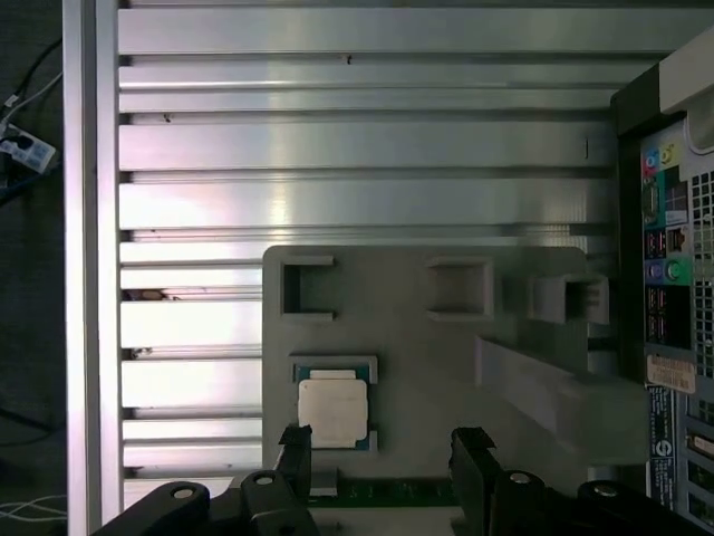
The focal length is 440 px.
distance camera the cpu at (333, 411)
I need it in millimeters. About 275 mm
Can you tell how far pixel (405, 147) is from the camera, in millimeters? About 299 mm
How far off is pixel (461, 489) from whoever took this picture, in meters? About 0.128 m
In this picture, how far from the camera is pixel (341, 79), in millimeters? About 299 mm
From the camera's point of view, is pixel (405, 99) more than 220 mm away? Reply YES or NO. YES
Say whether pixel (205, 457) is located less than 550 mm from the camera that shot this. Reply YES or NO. YES
